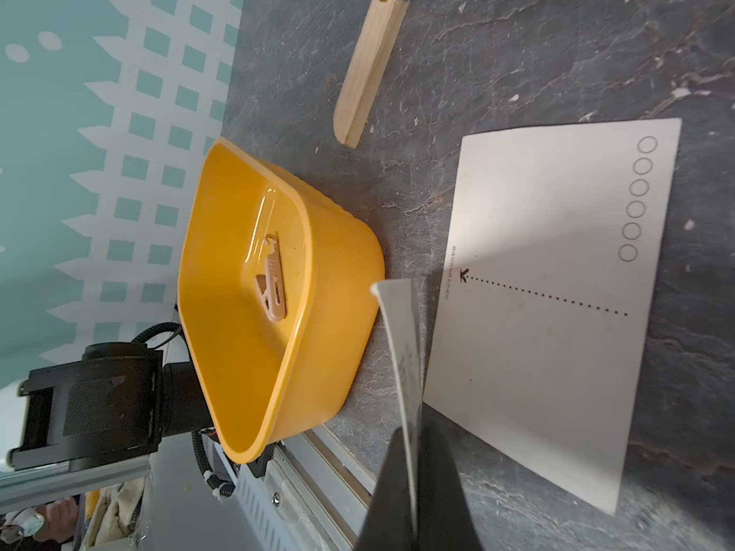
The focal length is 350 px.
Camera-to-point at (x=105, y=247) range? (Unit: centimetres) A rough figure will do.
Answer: ~58 cm
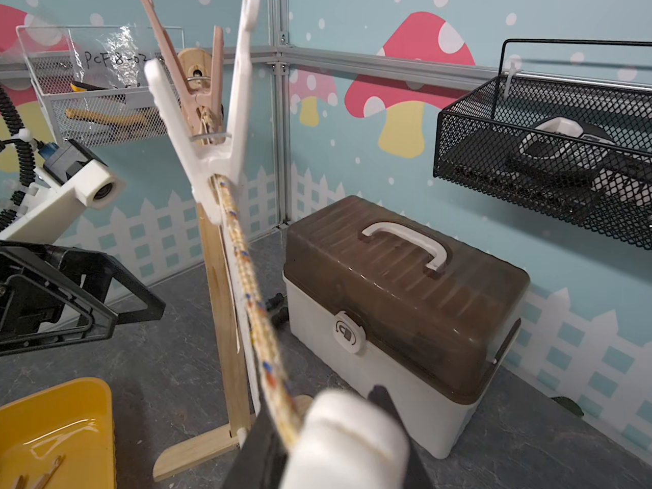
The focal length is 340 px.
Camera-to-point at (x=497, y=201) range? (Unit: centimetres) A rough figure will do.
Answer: ~57 cm
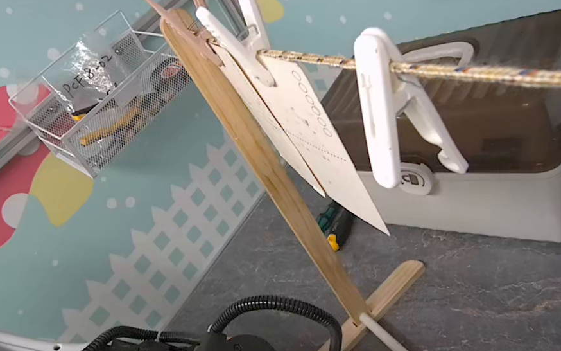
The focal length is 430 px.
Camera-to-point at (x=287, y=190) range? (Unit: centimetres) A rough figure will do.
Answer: ~47 cm
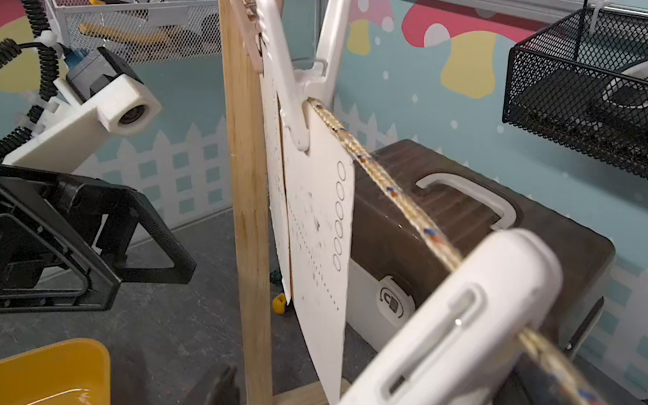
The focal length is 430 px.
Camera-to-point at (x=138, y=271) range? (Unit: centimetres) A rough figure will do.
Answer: ~34 cm
